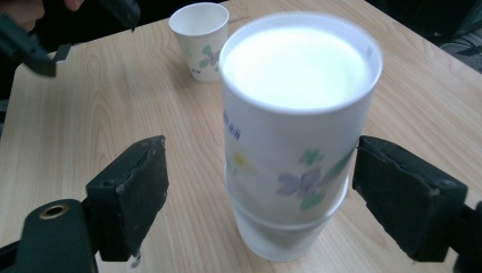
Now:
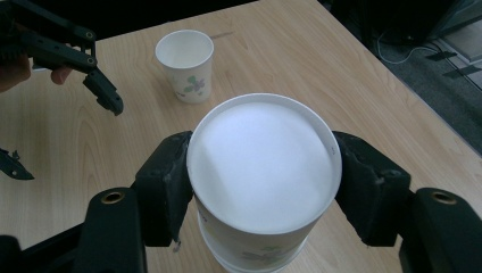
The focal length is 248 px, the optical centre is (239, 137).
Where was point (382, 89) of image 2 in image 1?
[418, 57]
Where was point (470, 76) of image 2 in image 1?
out of view
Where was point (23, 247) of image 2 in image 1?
hidden
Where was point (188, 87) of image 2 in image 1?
[203, 60]
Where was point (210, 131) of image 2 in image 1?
moved
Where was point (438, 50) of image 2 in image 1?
[470, 45]
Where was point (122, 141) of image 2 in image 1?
[136, 121]
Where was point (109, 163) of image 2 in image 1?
[122, 142]
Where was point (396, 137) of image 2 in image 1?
[442, 103]
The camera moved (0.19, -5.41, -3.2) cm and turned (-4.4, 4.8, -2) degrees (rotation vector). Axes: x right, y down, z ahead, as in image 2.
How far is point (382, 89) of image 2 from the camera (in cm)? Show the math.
Same point in image 1: (418, 57)
Lens distortion: small
With the camera's turn undone = (418, 57) rotated by (4.4, -4.8, 2) degrees = (395, 46)
Disparity in y = 46 − 89 = -43 px
Pixels from centre = 46 − 137 = -91 px
Depth = (focal length × move down − pixels from centre × move ahead) ÷ disparity = (248 × (-5.41) − (-91) × (-3.2)) ÷ (-43) = (-1341.68 − 291.2) ÷ (-43) = -1632.88 ÷ (-43) = 38.0 cm
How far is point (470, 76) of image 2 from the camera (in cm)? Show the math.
Same point in image 1: out of view, so can't triangulate
Depth ≈ 130.9 cm
